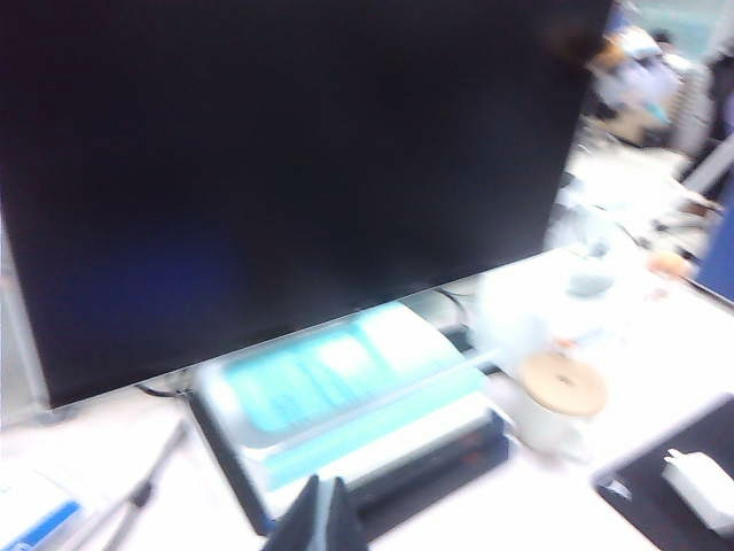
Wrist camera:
[INFO] closer to camera (the spot at (359, 96) vs the spot at (712, 273)): the spot at (359, 96)
[INFO] depth diff the spot at (112, 406) - the spot at (227, 374): 84 mm
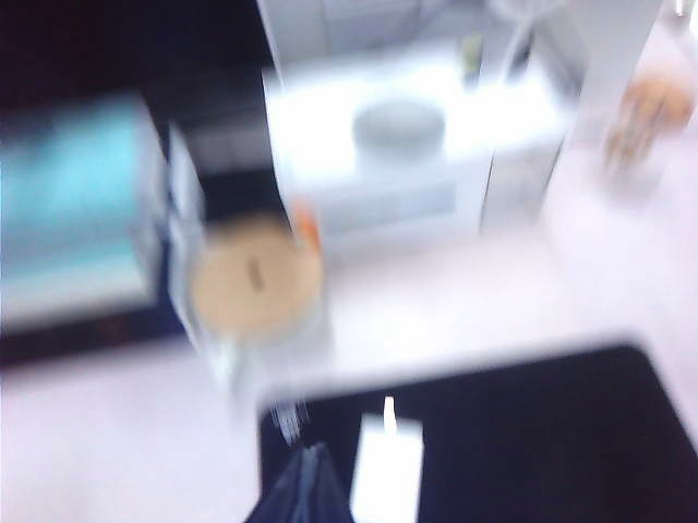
[INFO] closer to camera (the spot at (418, 368) vs the spot at (546, 208)): the spot at (418, 368)
